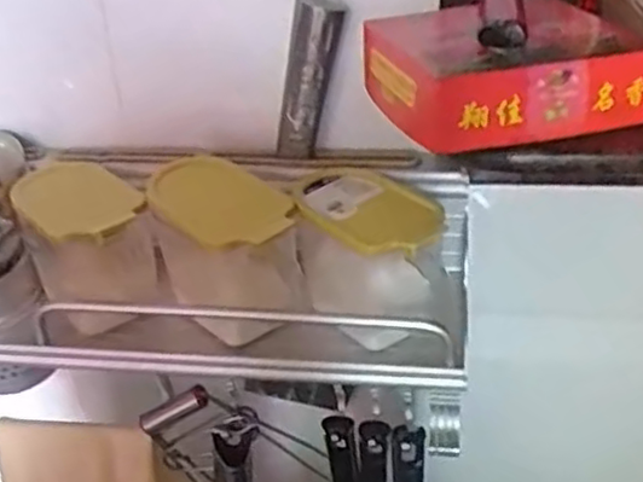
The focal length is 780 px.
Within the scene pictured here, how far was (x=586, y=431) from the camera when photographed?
659 millimetres

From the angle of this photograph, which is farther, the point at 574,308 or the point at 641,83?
the point at 574,308

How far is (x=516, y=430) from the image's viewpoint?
66.8cm

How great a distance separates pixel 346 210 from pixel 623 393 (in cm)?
31.4

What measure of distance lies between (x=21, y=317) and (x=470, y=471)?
40.4cm

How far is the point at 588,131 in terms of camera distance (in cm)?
36.3

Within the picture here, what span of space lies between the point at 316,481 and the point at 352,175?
266 millimetres

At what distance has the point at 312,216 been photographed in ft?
1.56

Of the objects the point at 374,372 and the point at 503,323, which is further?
the point at 503,323

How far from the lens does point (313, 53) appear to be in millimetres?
484

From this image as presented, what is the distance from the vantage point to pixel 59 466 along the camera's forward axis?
0.56m

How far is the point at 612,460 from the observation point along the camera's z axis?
26.28 inches

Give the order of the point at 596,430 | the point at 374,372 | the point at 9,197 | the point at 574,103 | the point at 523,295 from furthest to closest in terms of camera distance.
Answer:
1. the point at 596,430
2. the point at 523,295
3. the point at 9,197
4. the point at 374,372
5. the point at 574,103

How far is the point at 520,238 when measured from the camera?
561 mm

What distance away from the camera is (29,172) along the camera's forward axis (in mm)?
542

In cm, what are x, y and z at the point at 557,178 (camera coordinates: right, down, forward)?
(16.2, -4.3, 53.2)

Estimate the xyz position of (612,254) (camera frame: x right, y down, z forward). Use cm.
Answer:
(21.1, 1.0, 56.5)

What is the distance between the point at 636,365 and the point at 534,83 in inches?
13.98

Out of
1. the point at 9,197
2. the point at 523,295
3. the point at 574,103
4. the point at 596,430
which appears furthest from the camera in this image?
the point at 596,430

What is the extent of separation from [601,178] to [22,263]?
401 mm

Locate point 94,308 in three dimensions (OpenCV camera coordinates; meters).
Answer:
(-0.139, 0.042, 0.483)

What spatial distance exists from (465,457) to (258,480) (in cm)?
18.9
